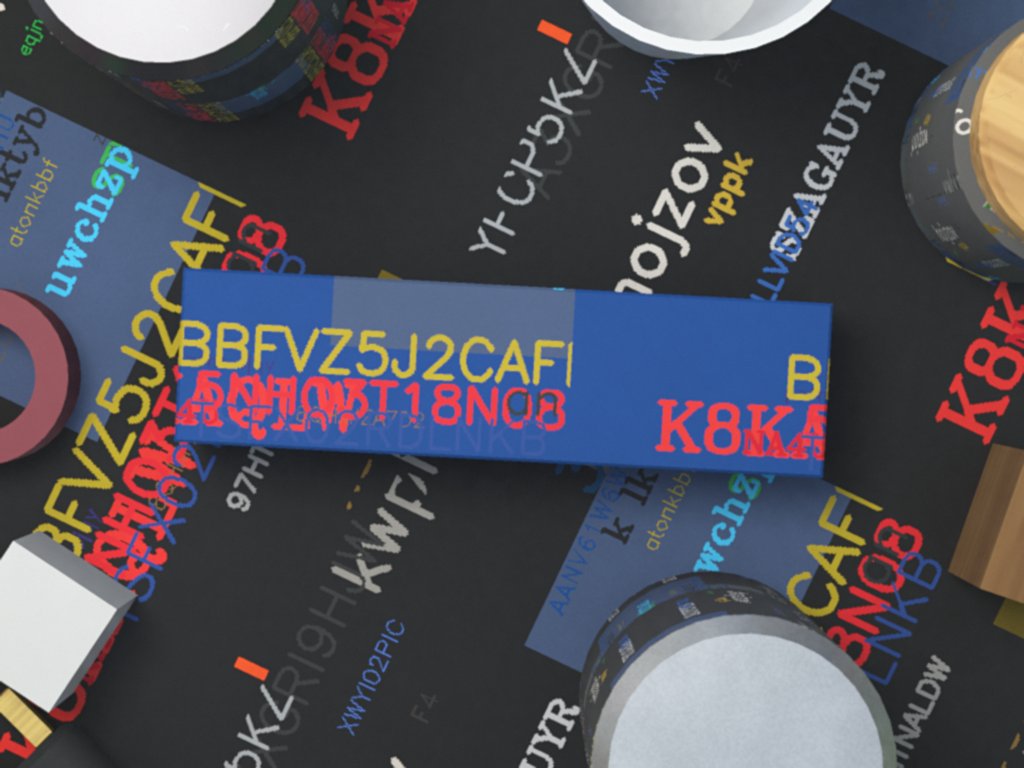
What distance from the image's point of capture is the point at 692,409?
60.8 cm

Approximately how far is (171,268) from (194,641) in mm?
108

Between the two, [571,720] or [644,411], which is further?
[571,720]

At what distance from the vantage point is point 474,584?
25.54 inches

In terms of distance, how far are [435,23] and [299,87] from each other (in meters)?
0.04

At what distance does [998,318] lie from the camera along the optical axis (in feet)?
2.12

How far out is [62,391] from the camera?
0.63 metres

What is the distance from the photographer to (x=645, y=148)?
646 mm

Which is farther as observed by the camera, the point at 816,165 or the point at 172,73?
the point at 816,165

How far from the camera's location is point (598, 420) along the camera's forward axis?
60.9 centimetres

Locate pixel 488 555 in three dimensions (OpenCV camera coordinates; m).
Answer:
(-0.007, 0.049, 0.649)

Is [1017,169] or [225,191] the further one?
[225,191]

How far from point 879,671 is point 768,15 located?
0.635 feet

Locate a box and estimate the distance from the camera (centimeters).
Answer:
(503,372), 60.8 centimeters

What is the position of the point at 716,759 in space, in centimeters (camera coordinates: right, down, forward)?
(4.9, 9.0, 53.9)

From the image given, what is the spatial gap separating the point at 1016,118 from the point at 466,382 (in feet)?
0.53

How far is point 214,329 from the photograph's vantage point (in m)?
0.61

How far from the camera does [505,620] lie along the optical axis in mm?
649
